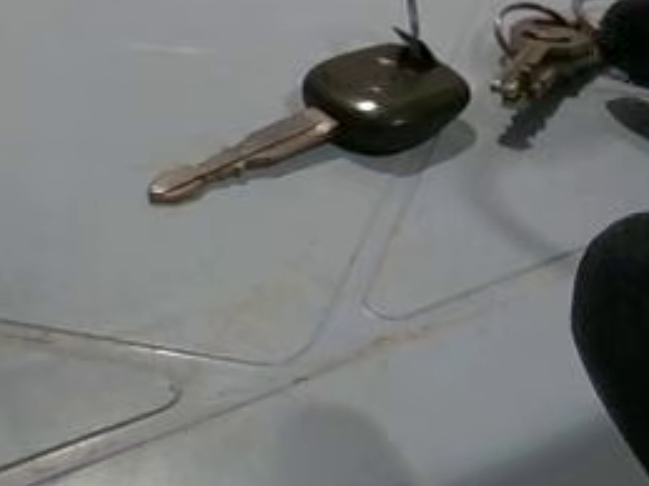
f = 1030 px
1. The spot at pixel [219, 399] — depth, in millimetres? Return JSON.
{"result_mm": 166}
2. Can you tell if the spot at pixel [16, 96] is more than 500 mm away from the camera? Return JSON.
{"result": false}
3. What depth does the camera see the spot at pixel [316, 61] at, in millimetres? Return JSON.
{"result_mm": 264}
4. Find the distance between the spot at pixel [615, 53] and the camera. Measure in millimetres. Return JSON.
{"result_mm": 248}
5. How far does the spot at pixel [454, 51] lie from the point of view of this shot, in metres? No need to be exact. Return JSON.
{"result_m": 0.27}
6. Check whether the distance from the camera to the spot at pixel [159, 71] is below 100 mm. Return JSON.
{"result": false}
